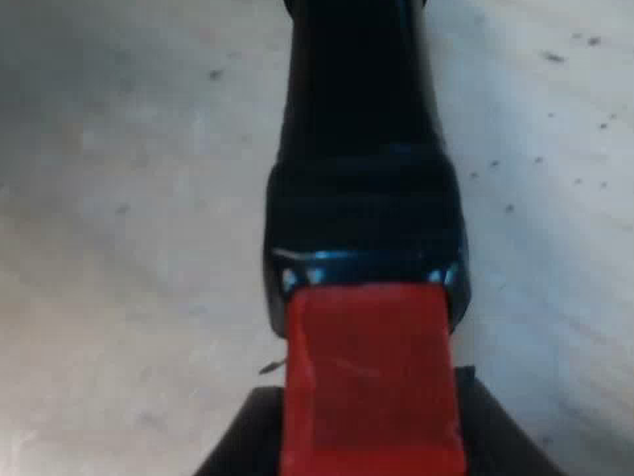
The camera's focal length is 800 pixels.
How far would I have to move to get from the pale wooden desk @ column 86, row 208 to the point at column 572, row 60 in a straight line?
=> About 4.4 in.
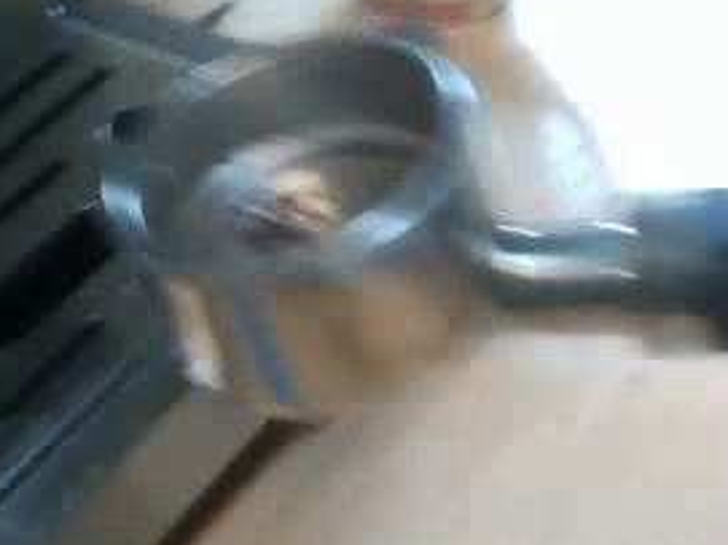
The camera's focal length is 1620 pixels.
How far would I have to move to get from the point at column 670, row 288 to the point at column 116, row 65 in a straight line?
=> About 8.9 in.
